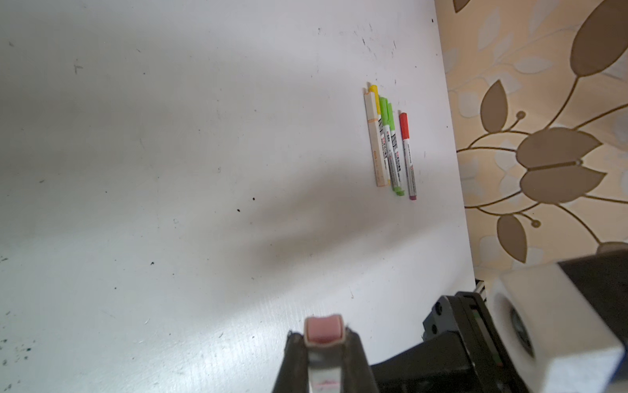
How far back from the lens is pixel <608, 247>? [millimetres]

496 millimetres.

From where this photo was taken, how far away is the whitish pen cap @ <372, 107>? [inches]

15.2 inches.

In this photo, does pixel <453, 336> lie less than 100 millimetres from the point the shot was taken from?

No.

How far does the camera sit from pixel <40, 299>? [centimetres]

16.1 centimetres.

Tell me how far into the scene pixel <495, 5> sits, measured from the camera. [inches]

23.0 inches.

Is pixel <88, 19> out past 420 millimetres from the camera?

No.

